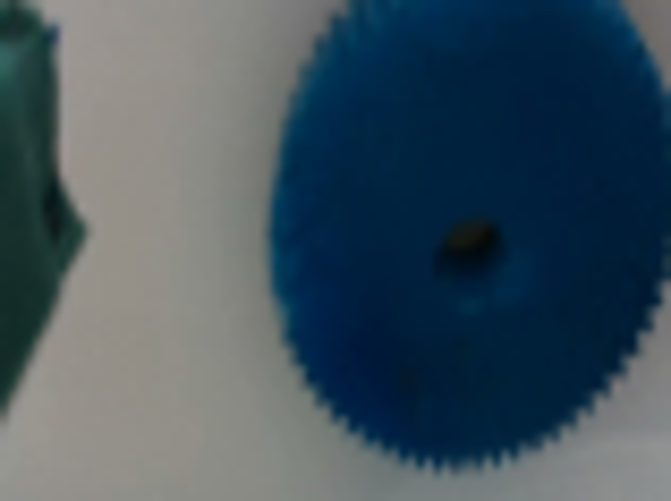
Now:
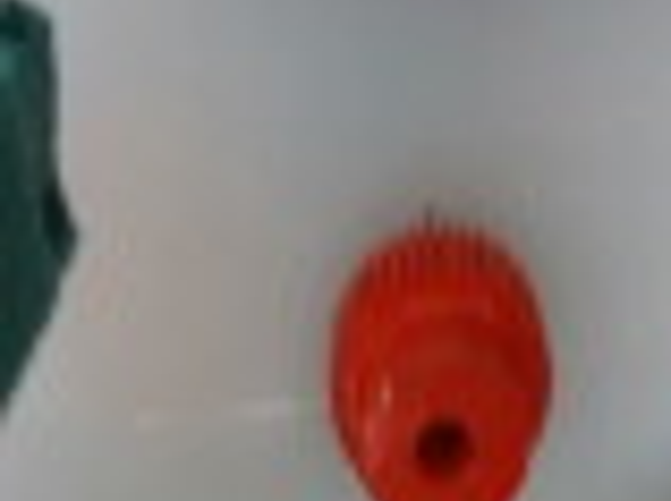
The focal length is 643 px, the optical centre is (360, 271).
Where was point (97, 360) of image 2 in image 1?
[71, 443]
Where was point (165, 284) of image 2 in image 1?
[118, 392]
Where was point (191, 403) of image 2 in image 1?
[143, 478]
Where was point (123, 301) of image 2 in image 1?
[87, 402]
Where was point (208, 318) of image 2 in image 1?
[151, 418]
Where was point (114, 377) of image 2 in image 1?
[85, 456]
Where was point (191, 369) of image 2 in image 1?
[141, 453]
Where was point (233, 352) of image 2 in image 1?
[173, 443]
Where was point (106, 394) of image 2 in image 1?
[79, 467]
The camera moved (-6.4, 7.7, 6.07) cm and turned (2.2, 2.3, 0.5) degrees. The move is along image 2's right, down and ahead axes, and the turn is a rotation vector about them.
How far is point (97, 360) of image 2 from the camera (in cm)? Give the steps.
Same point in image 1: (71, 443)
Lens distortion: too large to triangulate
Depth by eye ≈ 29.0 cm
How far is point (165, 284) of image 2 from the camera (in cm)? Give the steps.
Same point in image 1: (118, 392)
Lens distortion: too large to triangulate
Depth by eye ≈ 27.7 cm
